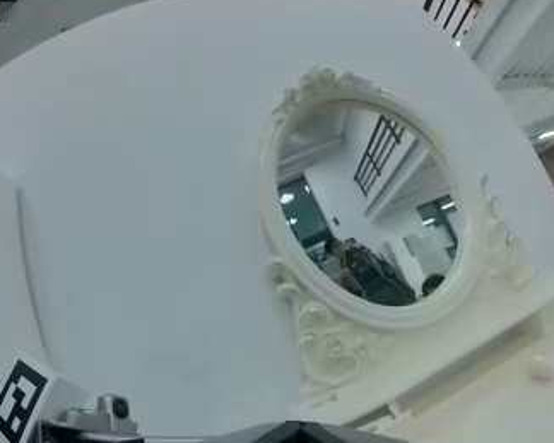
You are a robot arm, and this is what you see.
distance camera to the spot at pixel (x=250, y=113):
736 mm.
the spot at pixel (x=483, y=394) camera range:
312 mm.
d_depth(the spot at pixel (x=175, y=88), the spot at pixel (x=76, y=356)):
236 mm.
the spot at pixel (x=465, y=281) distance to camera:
501 mm.
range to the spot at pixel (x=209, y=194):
677 mm.
